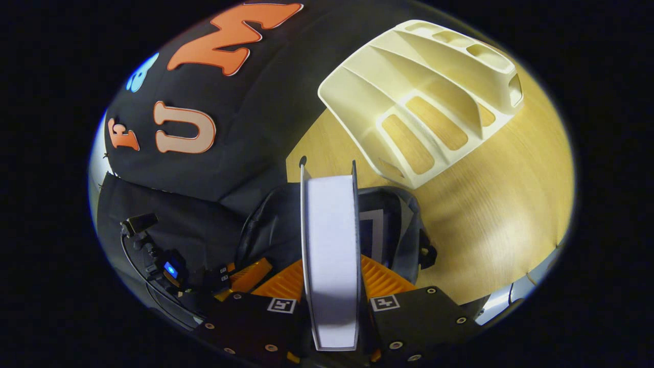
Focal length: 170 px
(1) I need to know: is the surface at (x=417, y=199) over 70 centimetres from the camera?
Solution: No.
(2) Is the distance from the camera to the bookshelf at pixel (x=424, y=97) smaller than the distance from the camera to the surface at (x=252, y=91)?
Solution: Yes.
